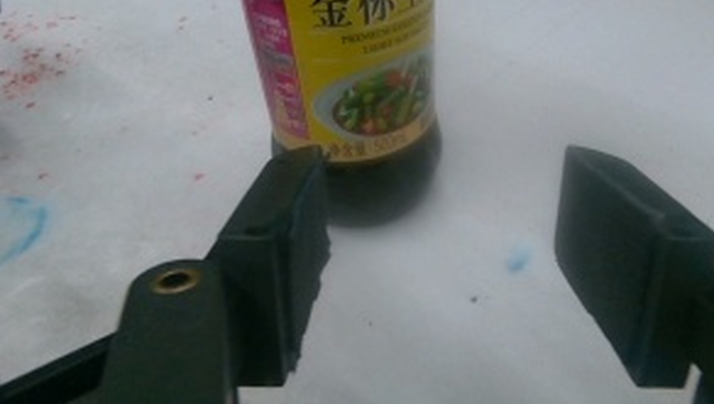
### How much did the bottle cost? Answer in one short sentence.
I can't tell the bottle's price from the photo.

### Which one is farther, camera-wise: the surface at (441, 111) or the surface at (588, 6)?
Of the surface at (441, 111) and the surface at (588, 6), the one sitting further away is the surface at (588, 6).

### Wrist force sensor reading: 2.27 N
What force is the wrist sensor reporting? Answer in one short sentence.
The wrist force sensor reads 2.27 N.

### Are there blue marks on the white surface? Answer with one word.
Yes

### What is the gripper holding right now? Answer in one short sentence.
The gripper is open and isn't holding anything.

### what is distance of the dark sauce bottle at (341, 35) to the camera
Seen from the camera, the dark sauce bottle at (341, 35) lies at a depth of 147 millimeters.

